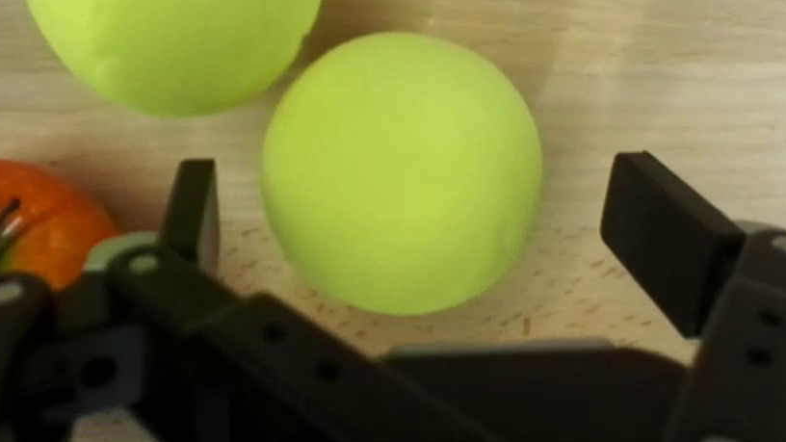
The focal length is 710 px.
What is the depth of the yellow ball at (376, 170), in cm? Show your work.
Physical span ≈ 5.5 cm
Endpoints: (262, 152), (539, 196)
Span in the image = √((539 - 262)² + (196 - 152)²) = 280 px
Distance = focal length · physical span / span in the image = 710 · 5.5 / 280 = 13.9 cm
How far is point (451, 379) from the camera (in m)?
0.09
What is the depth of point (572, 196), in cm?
17.4
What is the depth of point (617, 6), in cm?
16.1
